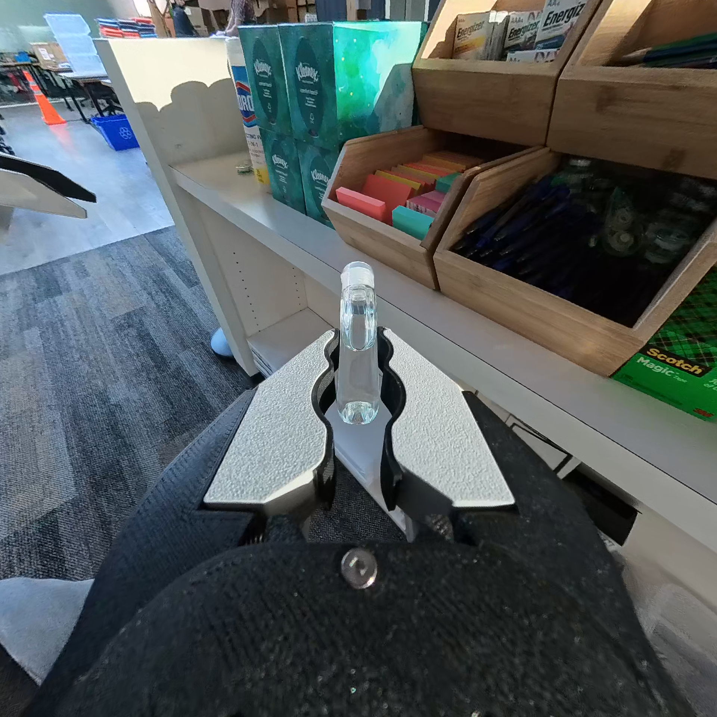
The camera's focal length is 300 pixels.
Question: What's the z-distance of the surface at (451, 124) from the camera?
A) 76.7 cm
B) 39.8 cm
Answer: B) 39.8 cm

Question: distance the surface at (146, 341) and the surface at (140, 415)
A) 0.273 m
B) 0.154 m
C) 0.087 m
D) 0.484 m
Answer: D) 0.484 m

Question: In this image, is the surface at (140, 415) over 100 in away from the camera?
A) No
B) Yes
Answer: A) No

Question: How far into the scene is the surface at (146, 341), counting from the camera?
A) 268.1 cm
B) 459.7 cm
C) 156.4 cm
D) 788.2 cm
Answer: C) 156.4 cm

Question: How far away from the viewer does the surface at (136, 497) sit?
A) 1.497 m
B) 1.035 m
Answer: B) 1.035 m

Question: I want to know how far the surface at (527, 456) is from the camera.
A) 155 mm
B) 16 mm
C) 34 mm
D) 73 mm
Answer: D) 73 mm

